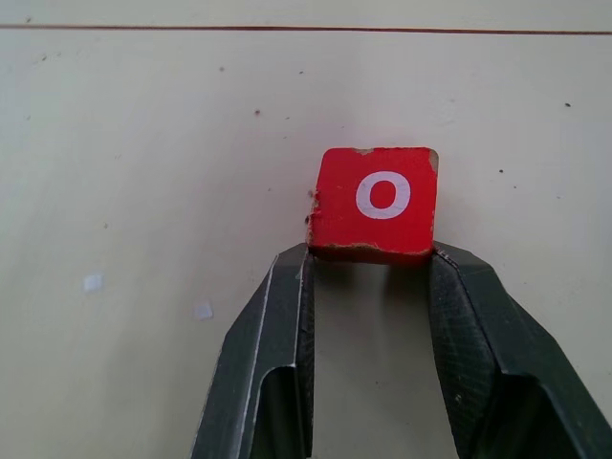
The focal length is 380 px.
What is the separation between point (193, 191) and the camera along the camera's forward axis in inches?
4.80

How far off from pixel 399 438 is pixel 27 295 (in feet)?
0.369

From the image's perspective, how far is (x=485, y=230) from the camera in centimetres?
10.6

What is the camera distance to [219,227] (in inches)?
4.57

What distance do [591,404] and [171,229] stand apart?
4.22 inches

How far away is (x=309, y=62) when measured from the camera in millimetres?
138

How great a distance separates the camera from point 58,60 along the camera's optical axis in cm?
15.6

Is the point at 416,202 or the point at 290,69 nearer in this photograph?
the point at 416,202

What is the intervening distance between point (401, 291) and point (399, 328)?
0.033 ft

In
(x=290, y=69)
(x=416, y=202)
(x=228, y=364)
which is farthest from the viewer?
(x=290, y=69)

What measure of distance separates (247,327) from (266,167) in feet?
0.216

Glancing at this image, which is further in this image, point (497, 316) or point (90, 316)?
point (90, 316)

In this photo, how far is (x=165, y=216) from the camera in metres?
0.119

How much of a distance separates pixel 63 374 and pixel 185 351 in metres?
0.034

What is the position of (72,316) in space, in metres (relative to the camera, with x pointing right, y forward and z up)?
(-0.067, 0.110, -0.026)

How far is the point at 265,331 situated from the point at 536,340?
0.150 feet

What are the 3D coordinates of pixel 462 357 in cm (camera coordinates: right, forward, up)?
(3.0, 7.0, -2.4)

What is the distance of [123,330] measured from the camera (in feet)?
0.349

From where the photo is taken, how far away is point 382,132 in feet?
0.404

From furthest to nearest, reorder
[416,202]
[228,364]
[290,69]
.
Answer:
[290,69], [416,202], [228,364]

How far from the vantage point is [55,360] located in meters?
0.105

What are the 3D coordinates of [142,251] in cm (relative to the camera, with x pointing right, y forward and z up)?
(-4.9, 11.6, -0.7)

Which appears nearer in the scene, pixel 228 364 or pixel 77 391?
pixel 228 364
